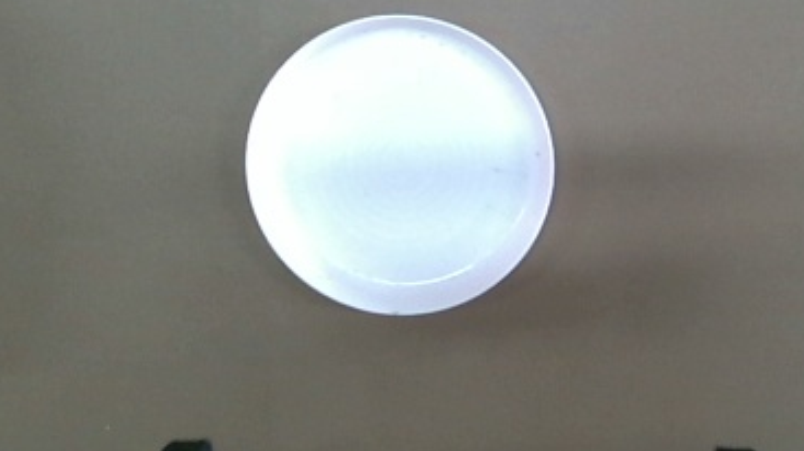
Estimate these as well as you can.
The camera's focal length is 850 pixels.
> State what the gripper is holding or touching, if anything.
Nothing visible.
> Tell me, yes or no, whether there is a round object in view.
Yes, there is a round object in view.
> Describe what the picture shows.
A round, empty white plate sits on a plain brownish-grey surface, with small dark shapes at the bottom edge of the view.
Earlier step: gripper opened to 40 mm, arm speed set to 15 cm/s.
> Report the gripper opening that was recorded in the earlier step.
The gripper was opened to 40 mm.
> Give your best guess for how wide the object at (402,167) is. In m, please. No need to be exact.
Around 0.19 metres, I'd say.
